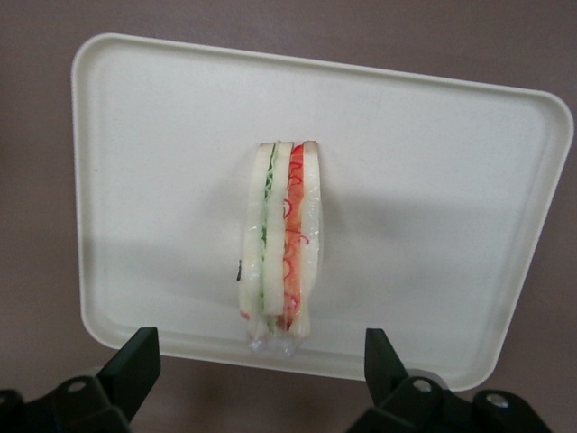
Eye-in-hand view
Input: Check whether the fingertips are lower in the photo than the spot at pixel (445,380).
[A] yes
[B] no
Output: [B] no
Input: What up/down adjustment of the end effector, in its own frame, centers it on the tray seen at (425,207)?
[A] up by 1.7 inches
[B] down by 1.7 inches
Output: [A] up by 1.7 inches
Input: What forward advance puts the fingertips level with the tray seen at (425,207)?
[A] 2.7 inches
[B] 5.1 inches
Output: [B] 5.1 inches
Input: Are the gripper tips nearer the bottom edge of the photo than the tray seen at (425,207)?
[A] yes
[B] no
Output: [A] yes
